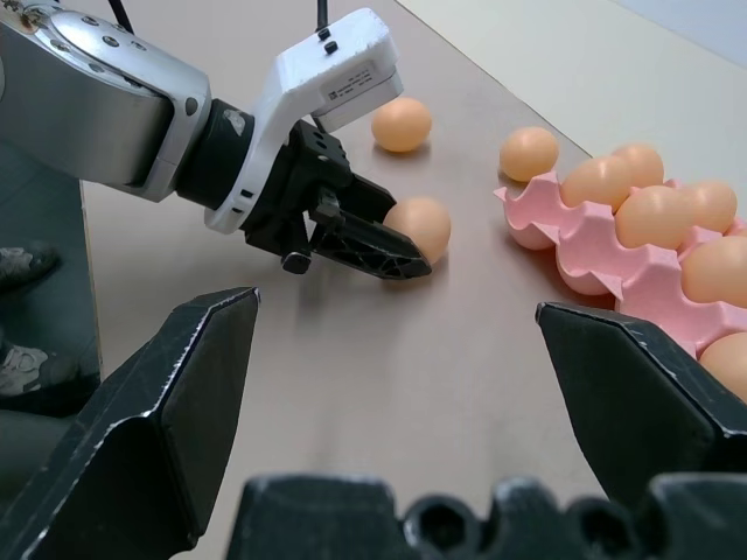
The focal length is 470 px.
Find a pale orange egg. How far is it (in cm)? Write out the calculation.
Position in the image: (530, 151)
Edges: (500, 154), (558, 154)
Size in the image = 558 - 500 = 58 px
Actual size ≈ 4.2 cm
Distance from the camera = focal length × actual size / size in the image = 470 × 4.2 / 58 = 34.0 cm
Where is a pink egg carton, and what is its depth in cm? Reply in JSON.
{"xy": [642, 277], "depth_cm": 25.0}
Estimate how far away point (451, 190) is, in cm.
33.8
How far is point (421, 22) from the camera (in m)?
0.567
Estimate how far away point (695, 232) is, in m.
0.270
